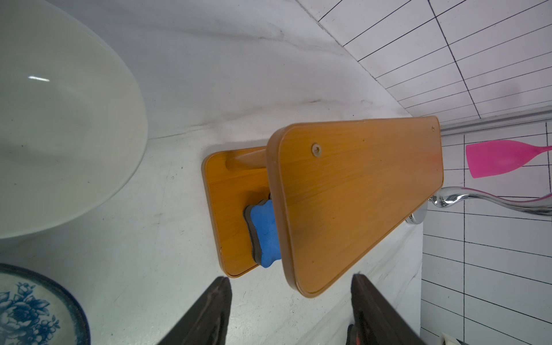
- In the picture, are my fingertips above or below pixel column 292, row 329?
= above
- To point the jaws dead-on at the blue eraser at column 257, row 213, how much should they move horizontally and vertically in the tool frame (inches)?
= left 1.2 and down 1.9
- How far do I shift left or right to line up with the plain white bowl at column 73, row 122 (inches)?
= left 6.5
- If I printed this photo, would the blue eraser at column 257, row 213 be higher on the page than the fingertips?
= yes
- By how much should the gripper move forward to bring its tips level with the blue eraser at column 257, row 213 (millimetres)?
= 114
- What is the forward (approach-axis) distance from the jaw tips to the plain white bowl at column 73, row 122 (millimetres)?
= 89
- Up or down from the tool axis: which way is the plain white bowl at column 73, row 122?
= up
